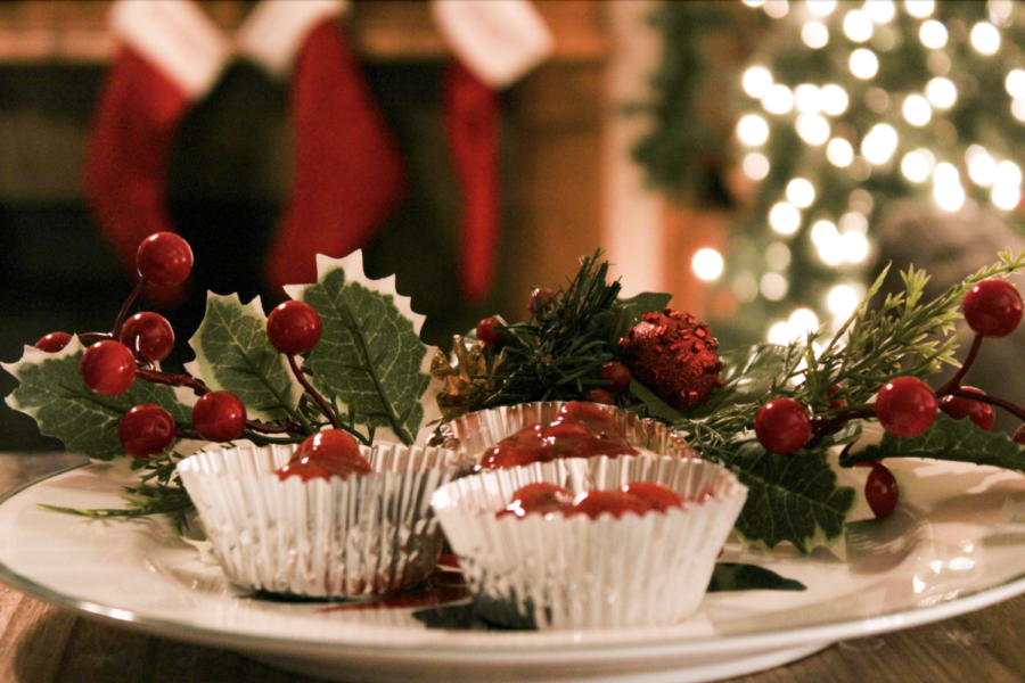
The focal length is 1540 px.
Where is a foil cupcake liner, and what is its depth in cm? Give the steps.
Position in the image: (588, 546)
Edge pixels: (456, 553), (729, 533)
Span in pixels = √((729 - 456)² + (553 - 533)²) = 274 px
True span ≈ 5.3 cm
Depth = focal length · true span / span in pixels = 1540 · 5.3 / 274 = 29.8 cm
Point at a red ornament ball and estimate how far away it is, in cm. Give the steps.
Position in the image: (673, 358)
Edge pixels: (636, 324), (712, 391)
Span in pixels = √((712 - 636)² + (391 - 324)²) = 101 px
True span ≈ 2.5 cm
Depth = focal length · true span / span in pixels = 1540 · 2.5 / 101 = 38.1 cm
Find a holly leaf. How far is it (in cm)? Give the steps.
Position in the image: (369, 347)
Edge pixels: (324, 256), (410, 443)
Span in pixels = √((410 - 324)² + (443 - 256)²) = 206 px
True span ≈ 5.2 cm
Depth = focal length · true span / span in pixels = 1540 · 5.2 / 206 = 38.9 cm
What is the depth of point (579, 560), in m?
0.290
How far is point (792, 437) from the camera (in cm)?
34.2
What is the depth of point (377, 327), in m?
0.387
